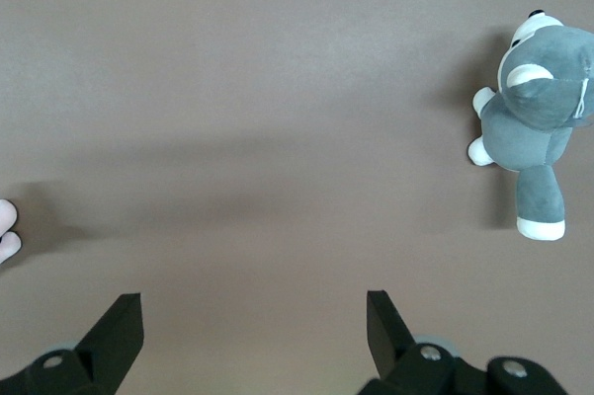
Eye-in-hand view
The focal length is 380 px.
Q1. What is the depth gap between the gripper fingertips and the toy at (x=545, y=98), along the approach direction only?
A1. Around 9.6 inches

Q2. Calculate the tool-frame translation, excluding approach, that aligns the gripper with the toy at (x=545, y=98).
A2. 11.5 inches right; 3.8 inches up

